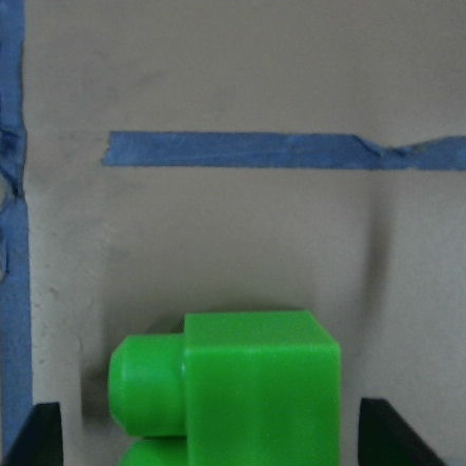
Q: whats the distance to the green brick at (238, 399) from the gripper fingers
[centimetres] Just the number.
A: 4.5
